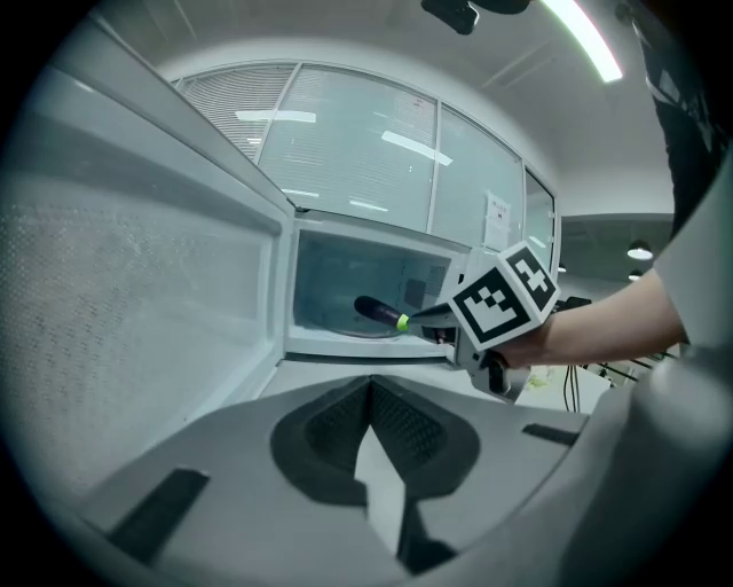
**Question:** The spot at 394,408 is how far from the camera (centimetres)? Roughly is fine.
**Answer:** About 8 centimetres.

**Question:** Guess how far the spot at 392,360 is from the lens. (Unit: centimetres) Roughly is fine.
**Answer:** About 34 centimetres.

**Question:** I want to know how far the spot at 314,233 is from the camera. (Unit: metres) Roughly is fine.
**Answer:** About 0.26 metres.

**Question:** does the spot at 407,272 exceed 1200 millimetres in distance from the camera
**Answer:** Nope.

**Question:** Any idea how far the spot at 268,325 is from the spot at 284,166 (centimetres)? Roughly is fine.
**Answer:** About 98 centimetres.

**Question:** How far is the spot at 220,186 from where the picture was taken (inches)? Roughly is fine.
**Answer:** About 3 inches.

